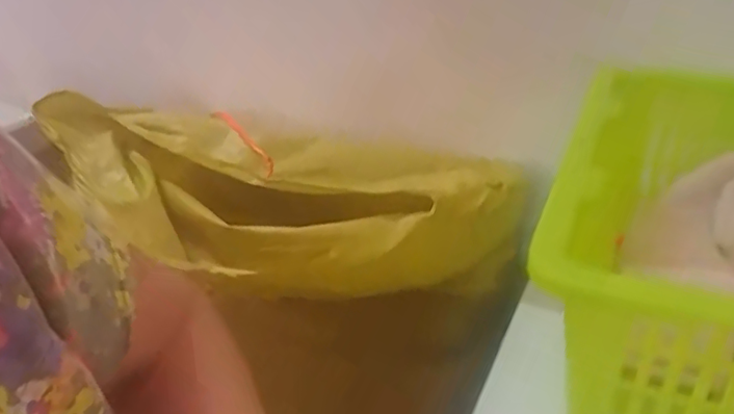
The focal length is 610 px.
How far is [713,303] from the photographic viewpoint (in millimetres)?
279

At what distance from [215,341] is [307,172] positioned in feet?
0.925

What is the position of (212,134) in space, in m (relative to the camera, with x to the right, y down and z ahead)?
(-0.164, -0.077, 0.650)

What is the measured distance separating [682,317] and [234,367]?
0.233m

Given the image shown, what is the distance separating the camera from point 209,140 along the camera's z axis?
0.645 meters

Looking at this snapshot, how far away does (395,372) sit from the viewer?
63.0 cm

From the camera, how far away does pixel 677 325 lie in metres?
0.288

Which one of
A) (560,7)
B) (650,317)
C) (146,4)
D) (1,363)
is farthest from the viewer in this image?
(146,4)

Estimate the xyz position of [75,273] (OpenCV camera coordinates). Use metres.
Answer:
(-0.122, 0.028, 0.257)

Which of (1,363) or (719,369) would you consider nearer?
(1,363)

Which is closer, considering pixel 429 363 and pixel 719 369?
pixel 719 369

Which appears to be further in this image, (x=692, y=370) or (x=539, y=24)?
(x=539, y=24)

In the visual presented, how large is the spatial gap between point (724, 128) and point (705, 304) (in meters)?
0.278

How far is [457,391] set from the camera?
604 millimetres

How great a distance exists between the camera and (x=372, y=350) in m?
0.642

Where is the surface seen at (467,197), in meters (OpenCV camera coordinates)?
(0.084, -0.008, 0.512)

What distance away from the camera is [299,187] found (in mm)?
597

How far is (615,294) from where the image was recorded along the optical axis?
290 millimetres

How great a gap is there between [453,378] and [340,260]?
0.186 meters

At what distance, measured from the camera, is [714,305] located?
27.8cm

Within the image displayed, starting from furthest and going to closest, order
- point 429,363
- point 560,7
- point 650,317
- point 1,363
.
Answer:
point 429,363
point 560,7
point 650,317
point 1,363

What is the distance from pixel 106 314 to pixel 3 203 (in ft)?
0.246

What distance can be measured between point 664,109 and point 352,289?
0.295m
